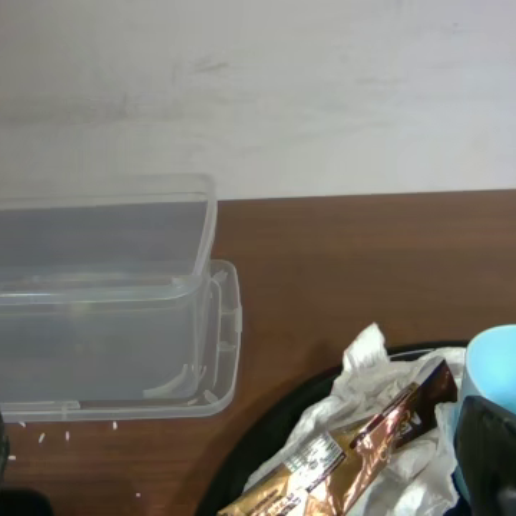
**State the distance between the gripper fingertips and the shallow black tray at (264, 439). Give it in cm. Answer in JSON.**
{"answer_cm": 20}

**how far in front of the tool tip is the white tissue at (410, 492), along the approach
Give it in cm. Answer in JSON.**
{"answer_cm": 9}

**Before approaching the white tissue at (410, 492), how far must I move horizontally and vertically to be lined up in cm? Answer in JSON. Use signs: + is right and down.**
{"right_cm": 9, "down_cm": 14}

